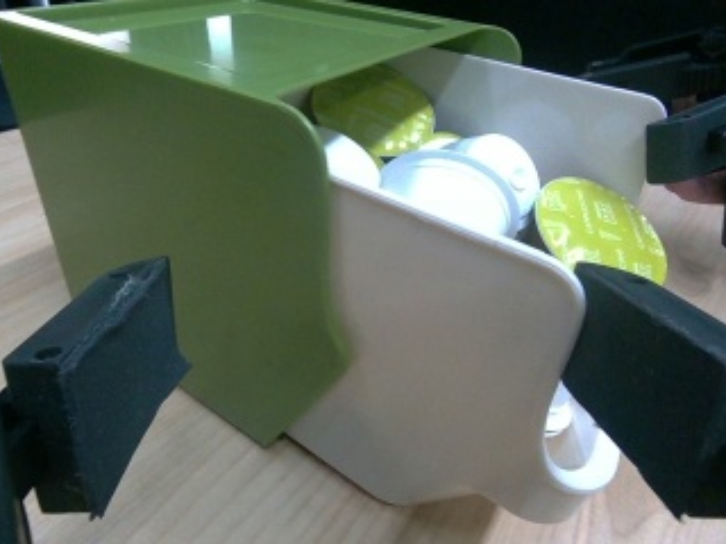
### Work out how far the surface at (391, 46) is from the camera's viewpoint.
The surface at (391, 46) sits about 6.2 in away.

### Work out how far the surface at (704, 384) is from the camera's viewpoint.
The surface at (704, 384) sits about 2.5 in away.

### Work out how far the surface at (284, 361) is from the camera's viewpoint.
The surface at (284, 361) sits about 5.8 in away.

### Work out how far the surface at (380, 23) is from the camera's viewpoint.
The surface at (380, 23) sits about 8.2 in away.

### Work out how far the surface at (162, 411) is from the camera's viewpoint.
The surface at (162, 411) sits about 7.4 in away.

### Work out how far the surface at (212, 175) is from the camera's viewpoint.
The surface at (212, 175) sits about 4.9 in away.

